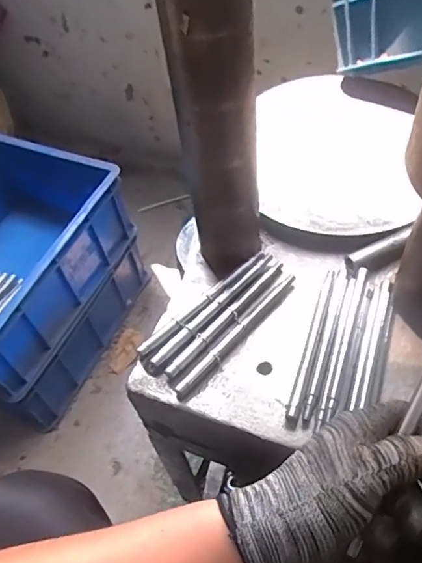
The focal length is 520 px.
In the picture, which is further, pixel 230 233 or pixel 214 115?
pixel 230 233

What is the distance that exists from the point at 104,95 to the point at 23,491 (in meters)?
1.038

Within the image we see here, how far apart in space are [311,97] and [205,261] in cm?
25.9

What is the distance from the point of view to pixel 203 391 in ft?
1.512

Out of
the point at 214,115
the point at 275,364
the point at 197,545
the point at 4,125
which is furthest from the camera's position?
the point at 4,125

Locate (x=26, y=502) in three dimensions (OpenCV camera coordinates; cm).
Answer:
(-14.6, 17.4, 39.8)

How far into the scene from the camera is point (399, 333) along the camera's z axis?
0.477 meters

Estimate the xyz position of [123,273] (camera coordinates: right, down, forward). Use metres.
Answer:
(-0.170, -0.014, 1.027)

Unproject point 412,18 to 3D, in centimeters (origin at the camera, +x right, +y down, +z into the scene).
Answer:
(22.3, -28.7, 59.3)

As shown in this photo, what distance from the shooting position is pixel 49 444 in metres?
0.903

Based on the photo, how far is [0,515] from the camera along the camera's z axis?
15.42 inches

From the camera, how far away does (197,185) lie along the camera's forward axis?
47.2cm

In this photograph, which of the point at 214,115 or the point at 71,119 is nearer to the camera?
the point at 214,115

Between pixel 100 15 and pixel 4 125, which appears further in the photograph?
pixel 4 125

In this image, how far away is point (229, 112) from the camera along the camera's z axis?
0.416 meters

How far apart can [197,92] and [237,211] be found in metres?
0.125

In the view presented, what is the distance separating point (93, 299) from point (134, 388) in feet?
1.568

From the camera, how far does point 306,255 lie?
21.25 inches

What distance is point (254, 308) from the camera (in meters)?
0.501

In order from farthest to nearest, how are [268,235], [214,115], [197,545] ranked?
[268,235] → [214,115] → [197,545]

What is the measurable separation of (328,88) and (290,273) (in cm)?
27.7

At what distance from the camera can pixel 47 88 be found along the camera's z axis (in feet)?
4.271
